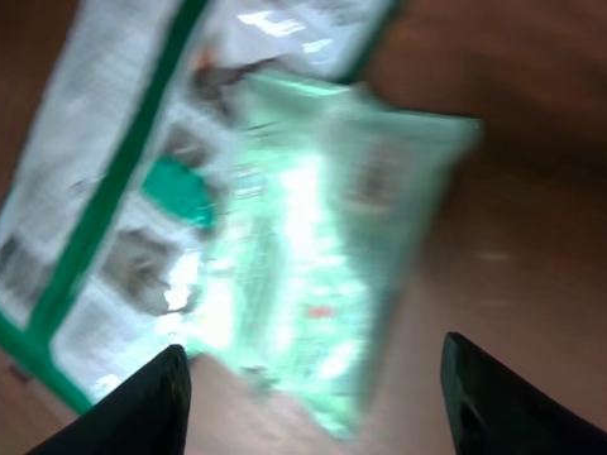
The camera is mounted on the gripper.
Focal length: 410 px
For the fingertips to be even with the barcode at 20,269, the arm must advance 113 millimeters.
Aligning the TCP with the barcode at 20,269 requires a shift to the left.
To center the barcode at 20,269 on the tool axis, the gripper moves 151 millimeters left and 39 millimeters down.
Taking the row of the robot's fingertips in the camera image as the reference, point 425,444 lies below it.
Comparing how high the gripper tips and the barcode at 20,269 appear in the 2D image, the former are lower.
